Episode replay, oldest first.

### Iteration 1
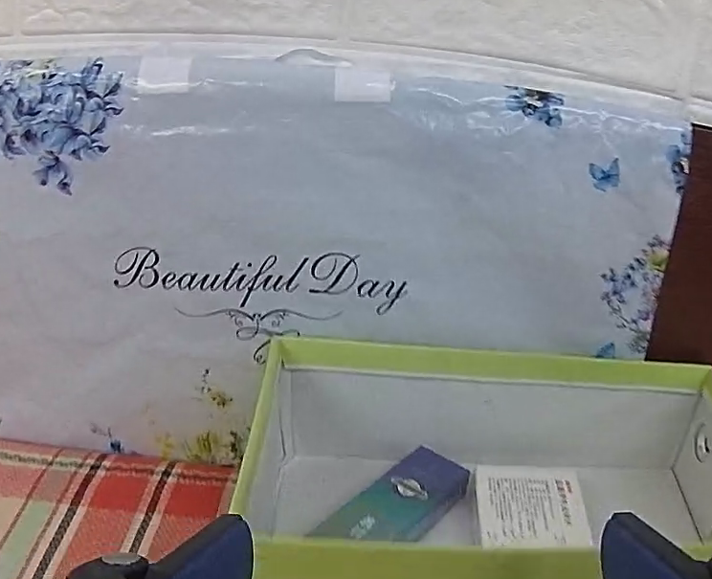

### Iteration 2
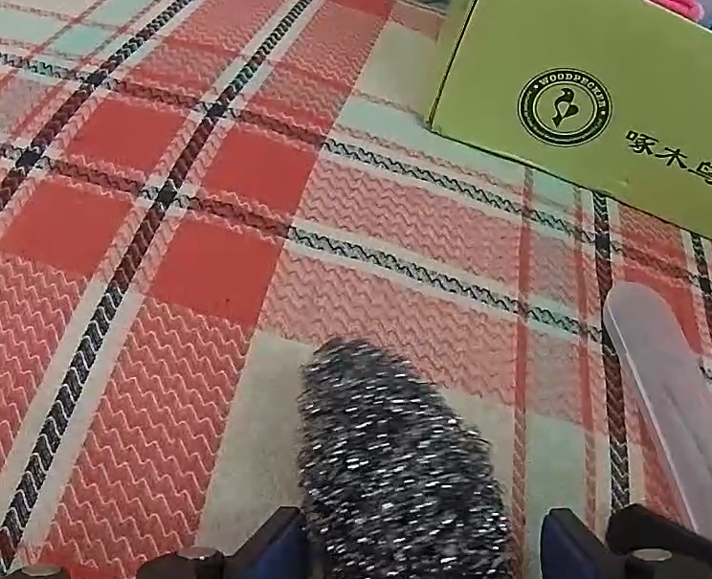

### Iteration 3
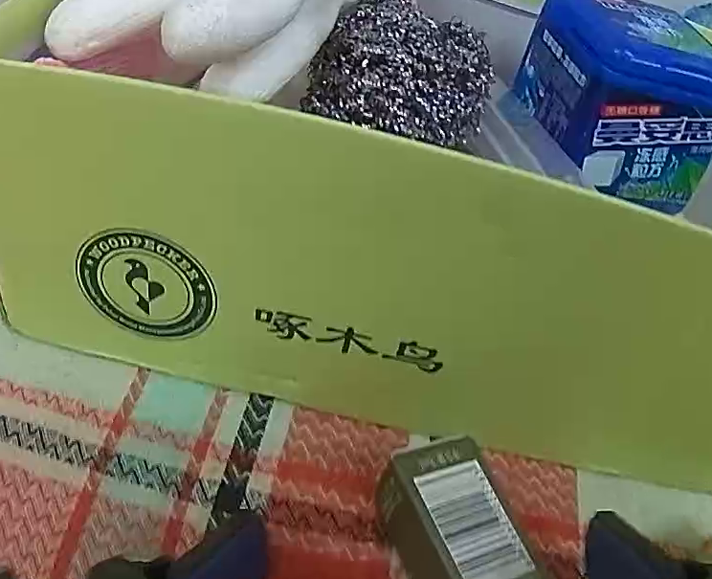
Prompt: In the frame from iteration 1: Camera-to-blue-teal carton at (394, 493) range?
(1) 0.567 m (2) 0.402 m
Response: 2

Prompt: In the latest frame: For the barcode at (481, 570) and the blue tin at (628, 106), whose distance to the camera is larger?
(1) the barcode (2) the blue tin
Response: 2

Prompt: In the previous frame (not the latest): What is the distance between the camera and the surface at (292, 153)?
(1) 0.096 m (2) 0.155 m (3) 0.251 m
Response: 3

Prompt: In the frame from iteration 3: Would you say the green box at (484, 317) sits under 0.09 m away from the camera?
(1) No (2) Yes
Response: 1

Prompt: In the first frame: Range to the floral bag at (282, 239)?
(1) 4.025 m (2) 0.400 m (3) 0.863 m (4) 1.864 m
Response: 2

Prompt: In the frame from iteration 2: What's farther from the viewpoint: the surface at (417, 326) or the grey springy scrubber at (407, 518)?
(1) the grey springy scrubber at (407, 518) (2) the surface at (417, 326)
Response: 2

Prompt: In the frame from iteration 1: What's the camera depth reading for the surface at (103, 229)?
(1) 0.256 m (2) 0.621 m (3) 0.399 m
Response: 3

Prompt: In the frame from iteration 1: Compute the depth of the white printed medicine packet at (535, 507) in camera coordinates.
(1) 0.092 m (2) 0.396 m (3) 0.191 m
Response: 2

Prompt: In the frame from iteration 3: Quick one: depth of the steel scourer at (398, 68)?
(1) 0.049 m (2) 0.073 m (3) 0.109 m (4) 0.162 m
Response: 4

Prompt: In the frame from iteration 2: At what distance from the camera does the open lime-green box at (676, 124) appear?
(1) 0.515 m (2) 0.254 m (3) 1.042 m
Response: 2

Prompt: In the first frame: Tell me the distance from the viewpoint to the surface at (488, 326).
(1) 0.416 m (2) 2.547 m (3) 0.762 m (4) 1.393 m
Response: 1

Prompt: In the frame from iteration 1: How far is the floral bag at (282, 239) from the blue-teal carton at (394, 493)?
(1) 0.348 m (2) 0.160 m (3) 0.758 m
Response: 2

